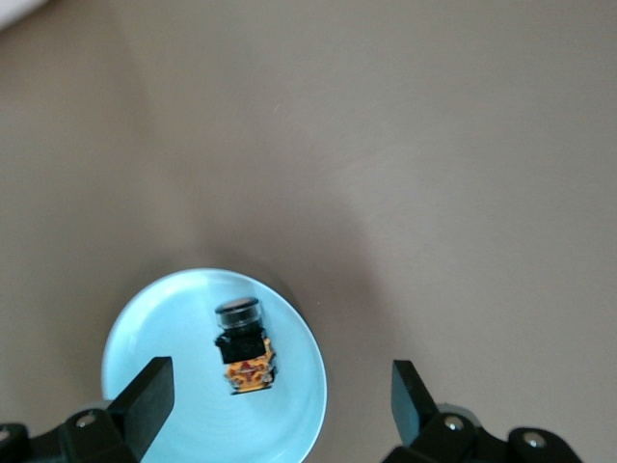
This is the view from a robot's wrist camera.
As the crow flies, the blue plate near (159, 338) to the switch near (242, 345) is 80 millimeters.
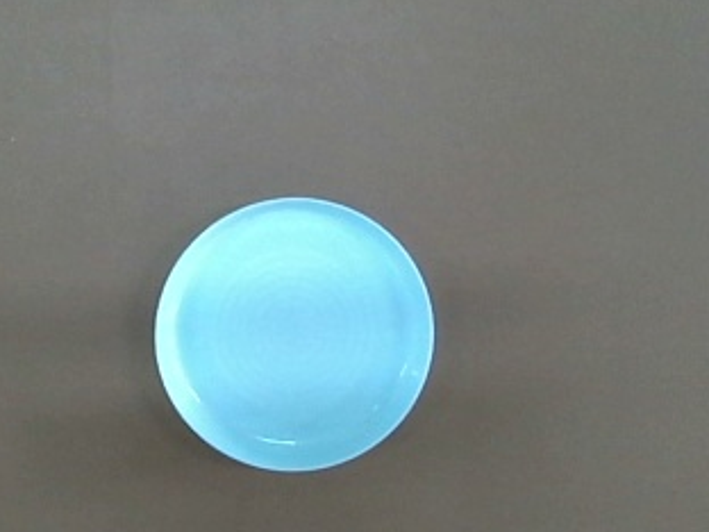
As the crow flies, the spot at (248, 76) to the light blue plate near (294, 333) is 174 millimeters.
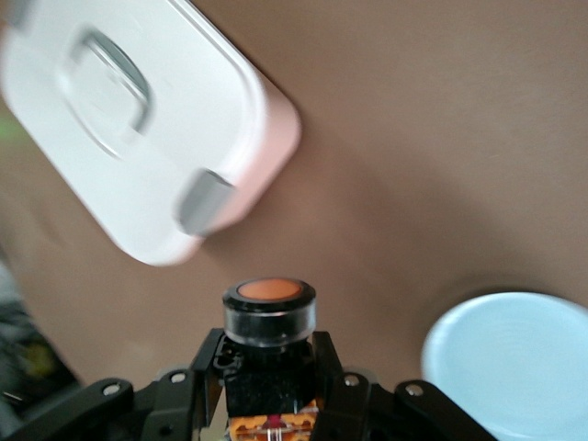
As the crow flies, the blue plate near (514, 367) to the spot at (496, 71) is 302 millimeters.
